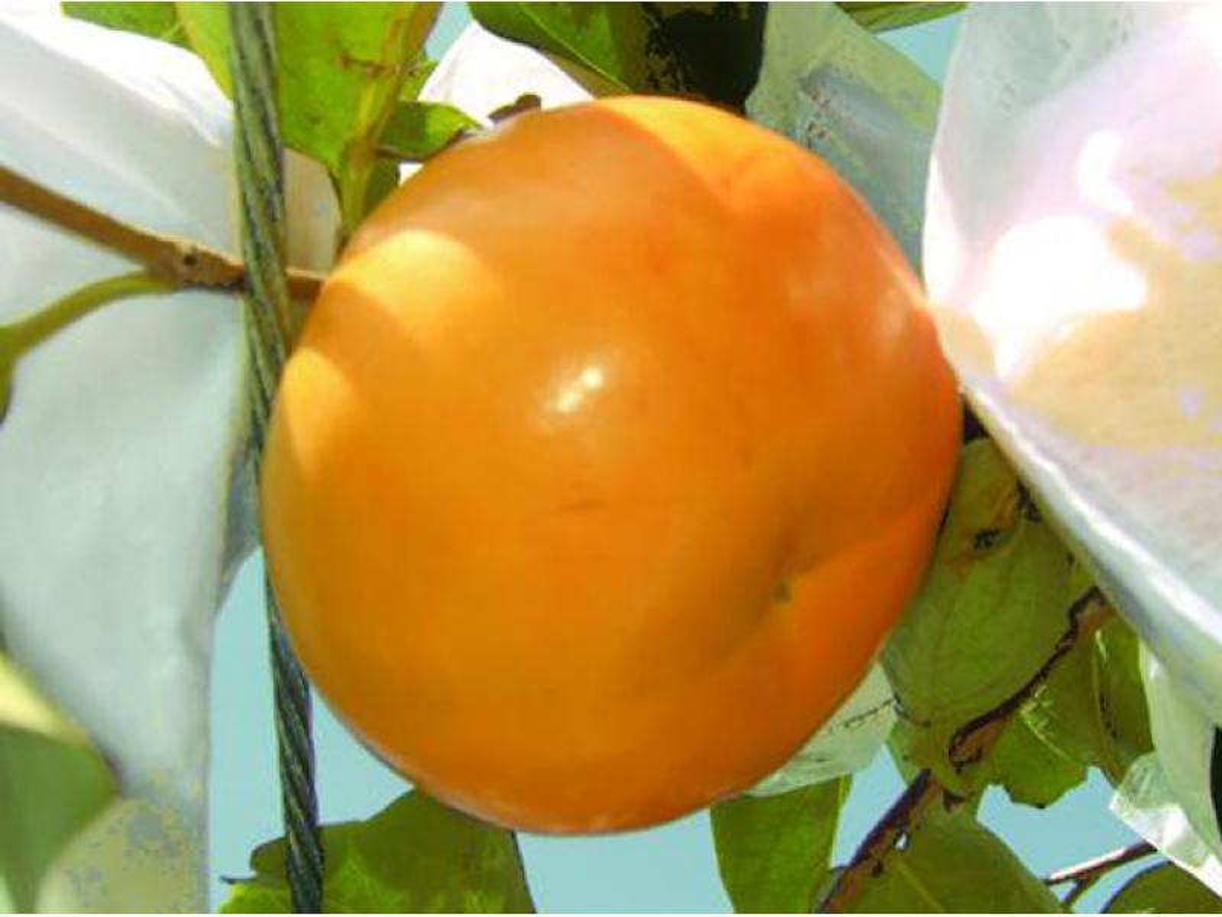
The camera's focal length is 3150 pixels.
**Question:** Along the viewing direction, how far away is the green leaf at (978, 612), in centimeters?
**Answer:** about 42.6cm

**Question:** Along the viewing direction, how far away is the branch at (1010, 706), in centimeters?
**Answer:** about 45.5cm

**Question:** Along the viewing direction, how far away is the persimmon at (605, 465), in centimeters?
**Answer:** about 34.7cm

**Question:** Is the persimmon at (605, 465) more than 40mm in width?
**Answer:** yes

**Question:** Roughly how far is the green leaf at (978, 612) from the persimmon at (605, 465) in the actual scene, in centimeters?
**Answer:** about 9.6cm

